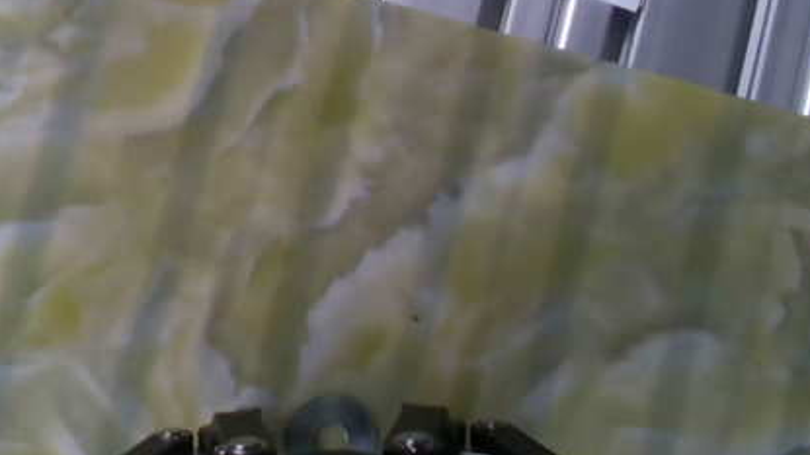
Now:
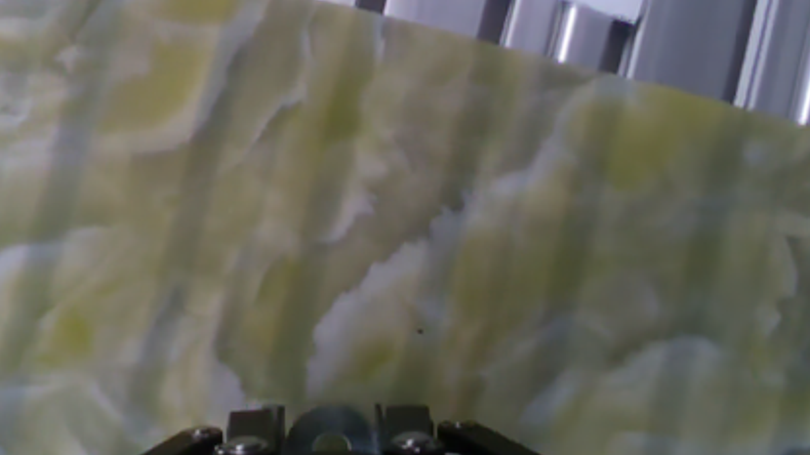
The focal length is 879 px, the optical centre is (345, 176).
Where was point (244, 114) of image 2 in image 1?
[240, 96]
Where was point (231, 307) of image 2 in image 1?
[222, 291]
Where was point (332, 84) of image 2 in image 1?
[329, 68]
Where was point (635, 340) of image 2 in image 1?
[634, 333]
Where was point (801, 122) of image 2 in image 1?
[804, 114]
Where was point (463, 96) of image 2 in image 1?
[461, 82]
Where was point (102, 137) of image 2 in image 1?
[96, 117]
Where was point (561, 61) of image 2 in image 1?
[560, 49]
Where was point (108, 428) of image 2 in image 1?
[95, 411]
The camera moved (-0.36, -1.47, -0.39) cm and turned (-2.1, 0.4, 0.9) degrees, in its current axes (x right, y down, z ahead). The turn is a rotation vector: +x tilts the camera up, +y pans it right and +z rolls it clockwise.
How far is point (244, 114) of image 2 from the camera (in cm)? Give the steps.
In image 1: (240, 96)
Lens distortion: small
Without the rotation = (240, 96) rotated by (2.1, -0.4, -0.9) degrees = (232, 65)
Parallax in y = 65 - 114 = -49 px
Pixels from centre = 65 - 176 = -111 px
Depth = (focal length · move down - pixels from centre · move ahead) / parallax = (879 · (-1.47) - (-111) · (-0.39)) / (-49) = (-1292.13 - 43.29) / (-49) = -1335.42 / (-49) = 27.3 cm
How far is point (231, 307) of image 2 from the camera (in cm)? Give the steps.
In image 1: (222, 291)
Lens distortion: small
Without the rotation = (222, 291) rotated by (2.1, -0.4, -0.9) degrees = (218, 260)
Parallax in y = 260 - 307 = -47 px
Pixels from centre = 260 - 176 = 84 px
Depth = (focal length · move down - pixels from centre · move ahead) / parallax = (879 · (-1.47) - 84 · (-0.39)) / (-47) = (-1292.13 - (-32.76)) / (-47) = -1259.37 / (-47) = 26.8 cm
